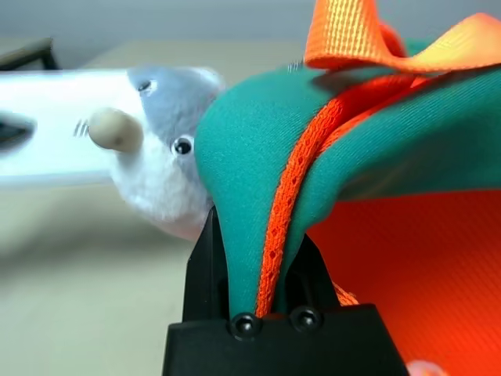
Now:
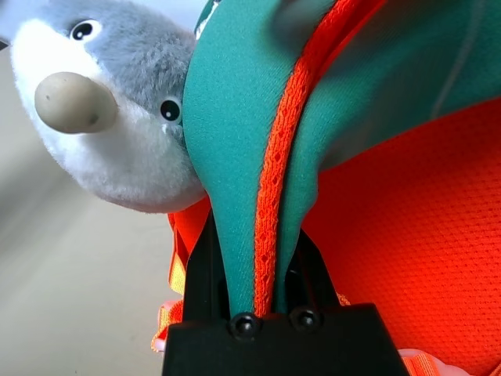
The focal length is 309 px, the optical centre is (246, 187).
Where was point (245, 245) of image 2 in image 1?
moved
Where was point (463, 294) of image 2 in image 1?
out of view
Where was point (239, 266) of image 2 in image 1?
moved
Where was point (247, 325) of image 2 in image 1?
on the gripper
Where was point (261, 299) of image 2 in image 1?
moved
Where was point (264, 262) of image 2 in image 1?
moved
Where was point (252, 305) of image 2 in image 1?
moved
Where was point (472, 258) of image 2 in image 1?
out of view
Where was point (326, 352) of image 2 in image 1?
on the gripper
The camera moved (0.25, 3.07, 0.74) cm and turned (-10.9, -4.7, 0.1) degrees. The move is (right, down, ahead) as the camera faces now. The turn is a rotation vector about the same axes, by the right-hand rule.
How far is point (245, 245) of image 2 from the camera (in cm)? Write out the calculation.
Match in image 1: it moved, so can't triangulate
Estimated depth ~ 8.1 cm
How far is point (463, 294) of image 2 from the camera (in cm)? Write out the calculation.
Match in image 1: out of view, so can't triangulate
Estimated depth ~ 14.3 cm
